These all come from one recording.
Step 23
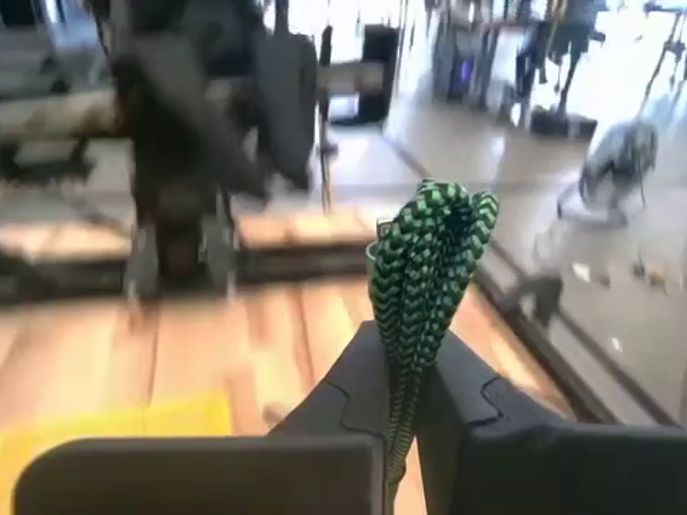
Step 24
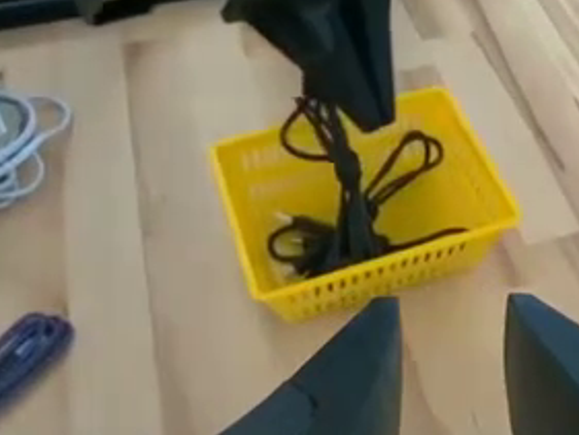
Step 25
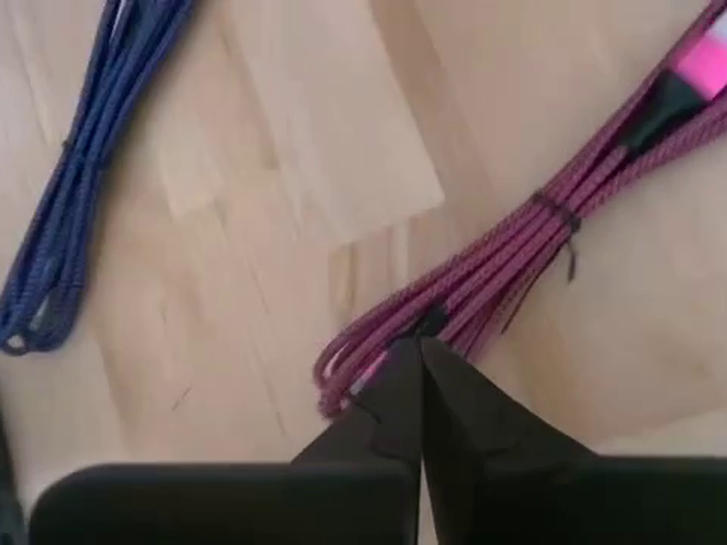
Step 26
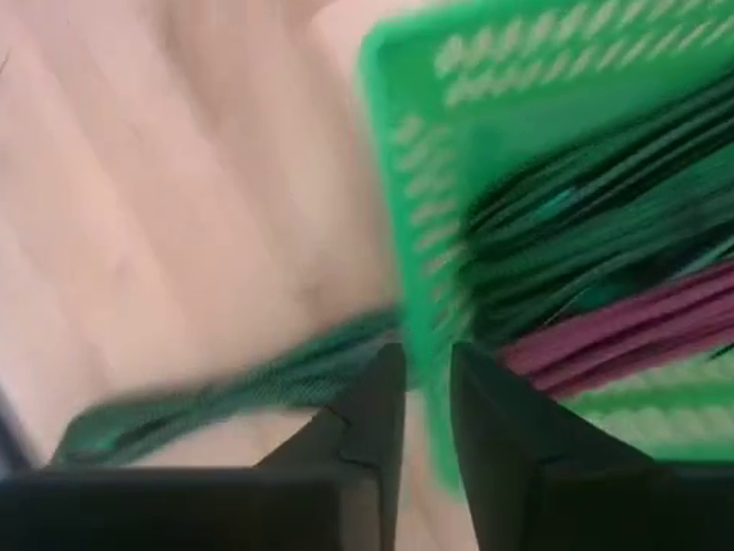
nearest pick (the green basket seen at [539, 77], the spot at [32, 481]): The spot at [32, 481].
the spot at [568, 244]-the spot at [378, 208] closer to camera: The spot at [568, 244].
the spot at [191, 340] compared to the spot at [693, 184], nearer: The spot at [693, 184].
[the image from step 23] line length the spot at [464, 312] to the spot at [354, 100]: 15 inches.
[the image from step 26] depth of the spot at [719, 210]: 5 inches.
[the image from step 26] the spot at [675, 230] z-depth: 6 inches.
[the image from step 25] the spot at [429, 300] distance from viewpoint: 5 inches.
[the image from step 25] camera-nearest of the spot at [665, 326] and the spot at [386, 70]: The spot at [665, 326].
